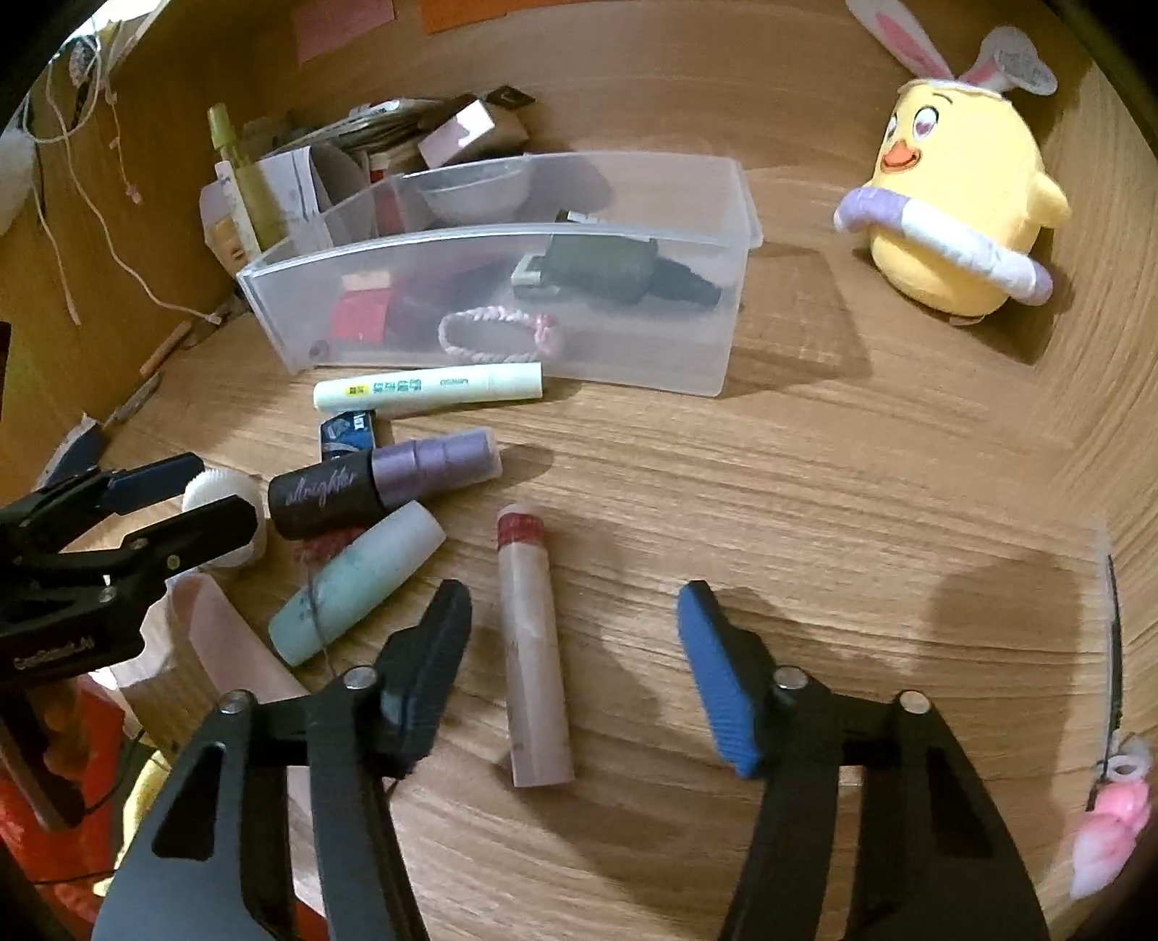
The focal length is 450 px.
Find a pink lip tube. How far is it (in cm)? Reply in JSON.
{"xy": [531, 652], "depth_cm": 11.1}
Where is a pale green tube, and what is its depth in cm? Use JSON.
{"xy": [426, 388], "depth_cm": 18.0}
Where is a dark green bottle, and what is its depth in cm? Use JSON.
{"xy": [601, 268], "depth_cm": 14.5}
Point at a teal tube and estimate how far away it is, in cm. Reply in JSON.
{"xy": [354, 583], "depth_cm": 12.7}
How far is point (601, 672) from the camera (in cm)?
11.7
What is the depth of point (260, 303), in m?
0.192
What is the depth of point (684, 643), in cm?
10.8
